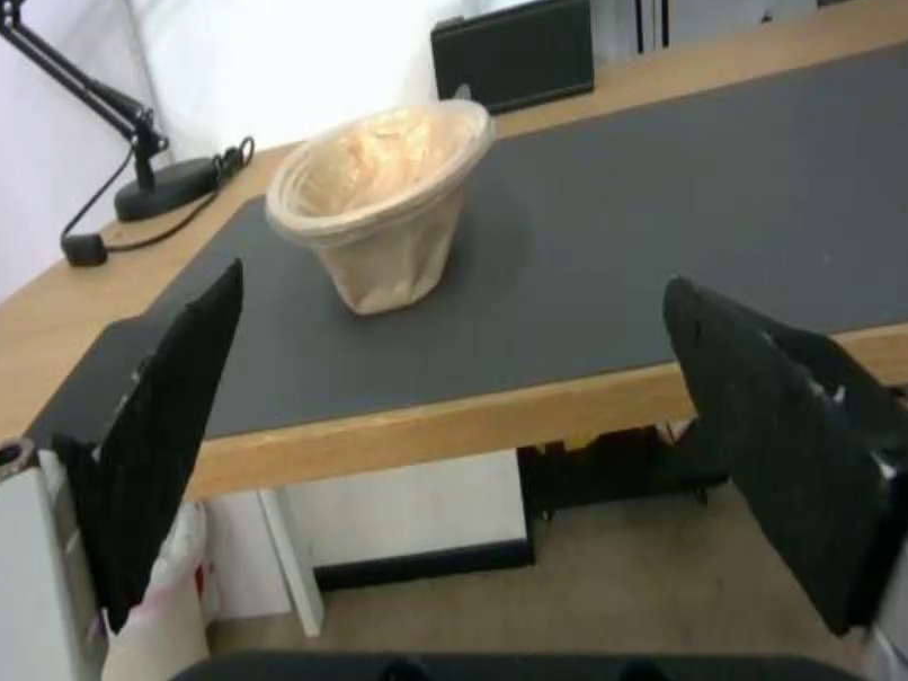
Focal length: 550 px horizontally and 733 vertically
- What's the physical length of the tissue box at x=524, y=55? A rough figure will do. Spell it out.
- nineteen centimetres
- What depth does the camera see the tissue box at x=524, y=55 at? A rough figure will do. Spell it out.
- sixty-eight centimetres
